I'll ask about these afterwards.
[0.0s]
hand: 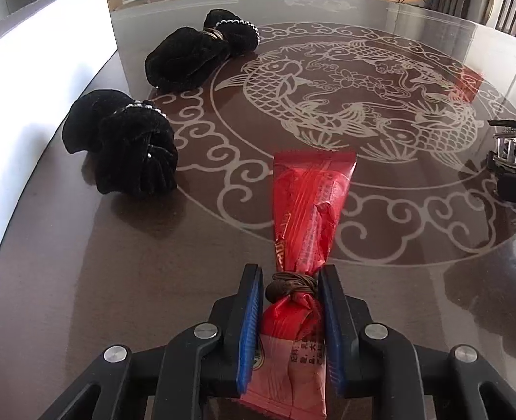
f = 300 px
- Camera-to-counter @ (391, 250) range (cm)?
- Approximately 13.8 centimetres.
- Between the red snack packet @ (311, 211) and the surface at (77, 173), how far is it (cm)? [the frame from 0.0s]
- Looks like 16.0 centimetres.
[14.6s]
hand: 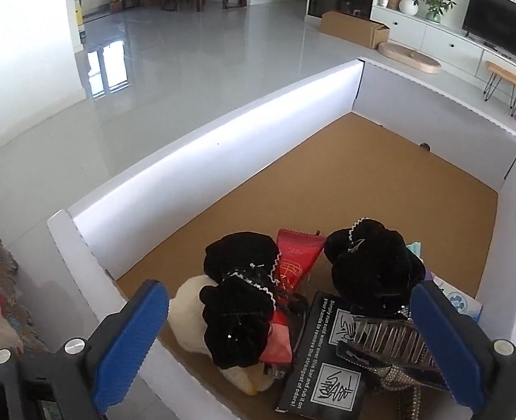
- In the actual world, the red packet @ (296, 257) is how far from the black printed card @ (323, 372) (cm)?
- Looks like 9.2 centimetres.
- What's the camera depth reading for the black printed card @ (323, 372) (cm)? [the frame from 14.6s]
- Roughly 18.4 centimetres.
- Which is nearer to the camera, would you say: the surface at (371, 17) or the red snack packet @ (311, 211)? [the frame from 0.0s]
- The red snack packet @ (311, 211) is closest.
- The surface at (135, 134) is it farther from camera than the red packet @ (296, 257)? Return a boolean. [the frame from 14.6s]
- True
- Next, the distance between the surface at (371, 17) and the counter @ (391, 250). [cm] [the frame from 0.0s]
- I get 39.0 centimetres.
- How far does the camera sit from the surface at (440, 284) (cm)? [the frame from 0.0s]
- It's 12.4 centimetres away.
